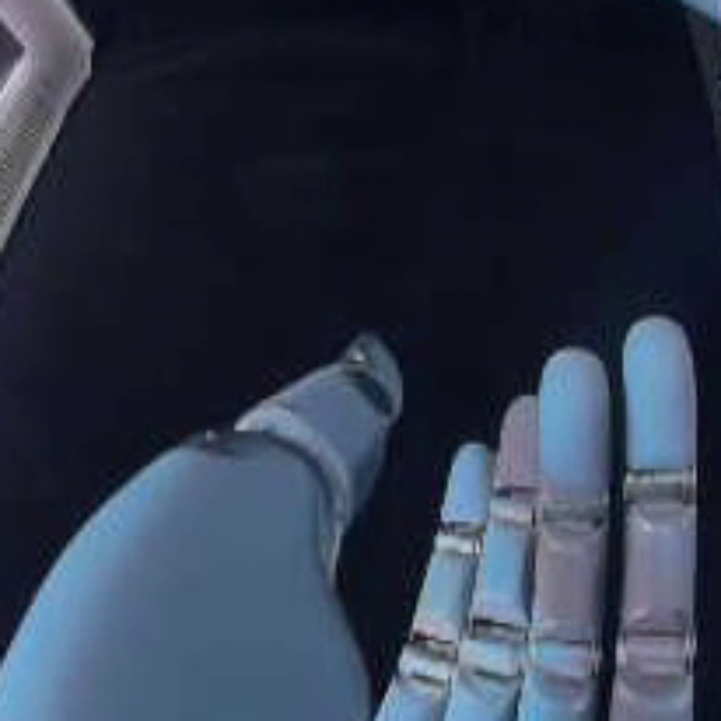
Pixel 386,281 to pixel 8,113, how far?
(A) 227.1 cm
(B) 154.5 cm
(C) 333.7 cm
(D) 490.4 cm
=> (B)
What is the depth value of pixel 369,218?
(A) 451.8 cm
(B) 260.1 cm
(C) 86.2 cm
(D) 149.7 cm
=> (C)
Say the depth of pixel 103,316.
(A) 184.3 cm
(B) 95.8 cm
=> (B)
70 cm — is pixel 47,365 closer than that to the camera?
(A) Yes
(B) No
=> (B)
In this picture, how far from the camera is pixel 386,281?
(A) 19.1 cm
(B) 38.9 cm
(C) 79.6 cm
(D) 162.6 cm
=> (C)
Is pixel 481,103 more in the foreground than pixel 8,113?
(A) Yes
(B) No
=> (A)
